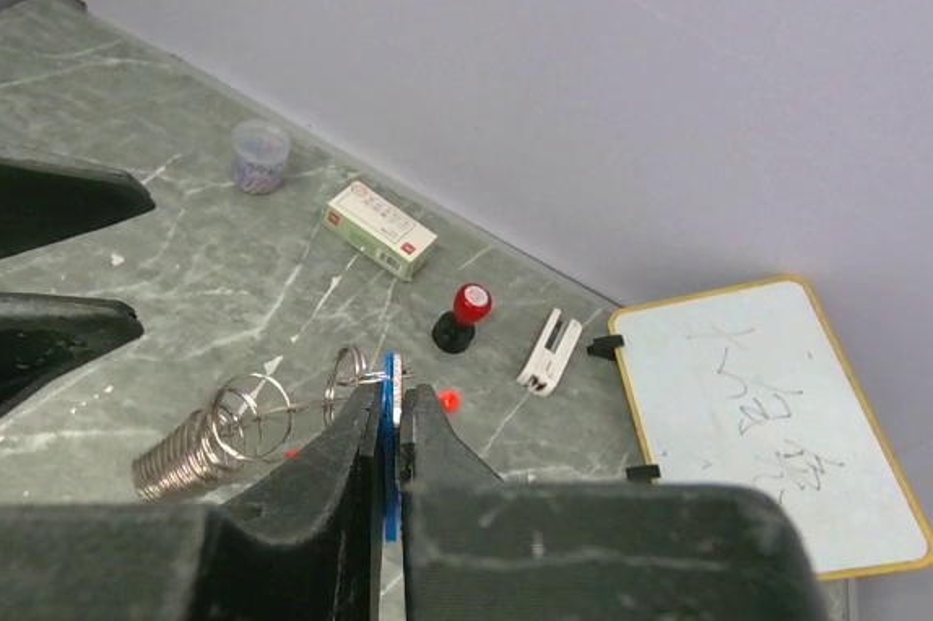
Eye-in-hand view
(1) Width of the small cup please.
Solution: Something like 5.2 cm.
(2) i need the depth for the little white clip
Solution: The little white clip sits about 64.0 cm away.
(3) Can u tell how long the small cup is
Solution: My estimate is 7.9 cm.
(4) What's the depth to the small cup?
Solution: It's about 66.6 cm away.
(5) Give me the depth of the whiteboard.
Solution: I'd estimate 63.3 cm.
